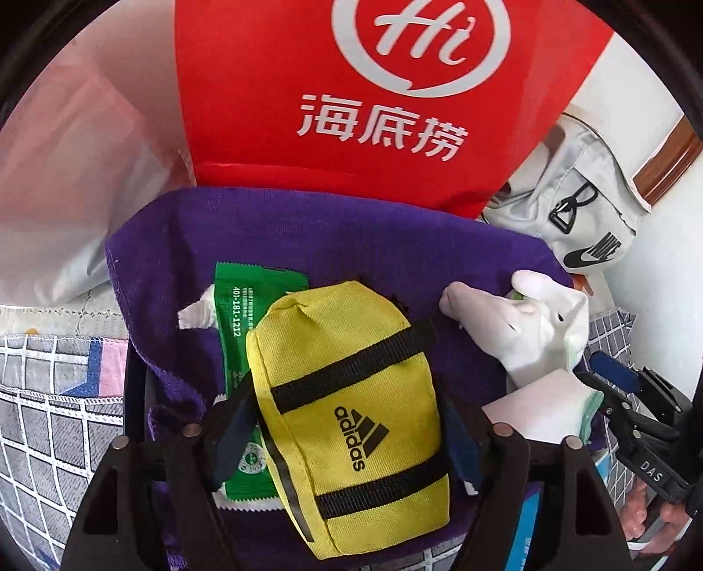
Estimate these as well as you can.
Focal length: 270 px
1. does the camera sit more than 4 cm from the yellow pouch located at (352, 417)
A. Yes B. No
A
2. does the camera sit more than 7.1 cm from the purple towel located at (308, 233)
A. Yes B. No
A
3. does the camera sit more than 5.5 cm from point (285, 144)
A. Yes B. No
A
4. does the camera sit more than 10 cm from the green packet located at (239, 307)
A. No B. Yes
B
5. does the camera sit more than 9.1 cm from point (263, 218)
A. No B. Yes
B
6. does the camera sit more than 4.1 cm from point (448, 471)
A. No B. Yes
B
